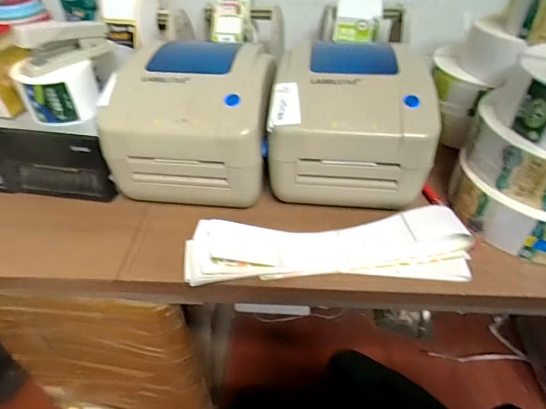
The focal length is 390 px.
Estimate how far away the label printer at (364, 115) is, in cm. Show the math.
Edge pixels: (266, 125), (441, 125)
Physical size ≈ 22.9 cm
Size in the image = 441 - 266 = 175 px
Depth = focal length × physical size / size in the image = 390 × 22.9 / 175 = 51.0 cm
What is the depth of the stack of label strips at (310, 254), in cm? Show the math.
Edge pixels: (184, 247), (473, 242)
Physical size ≈ 34.4 cm
Size in the image = √((473 - 184)² + (247 - 242)²) = 289 px
Depth = focal length × physical size / size in the image = 390 × 34.4 / 289 = 46.4 cm
